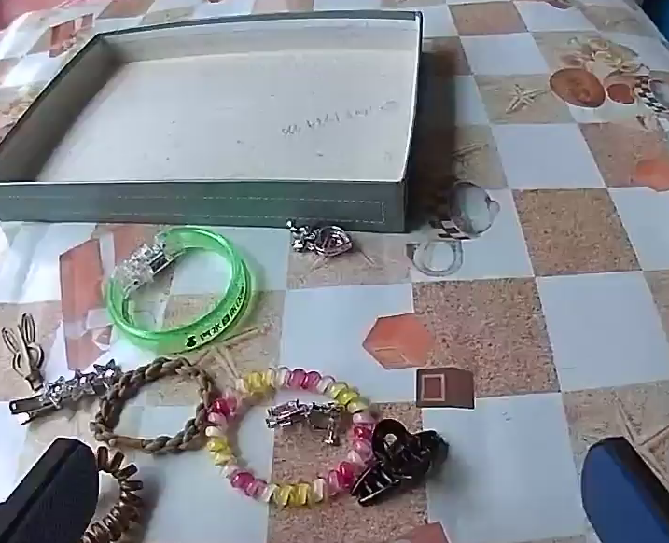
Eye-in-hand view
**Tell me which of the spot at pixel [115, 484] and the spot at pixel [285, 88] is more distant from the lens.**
the spot at pixel [285, 88]

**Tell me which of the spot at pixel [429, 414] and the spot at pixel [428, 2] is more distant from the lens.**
the spot at pixel [428, 2]

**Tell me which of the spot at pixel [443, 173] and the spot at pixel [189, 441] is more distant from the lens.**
the spot at pixel [443, 173]

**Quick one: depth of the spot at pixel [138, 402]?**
25.8 cm

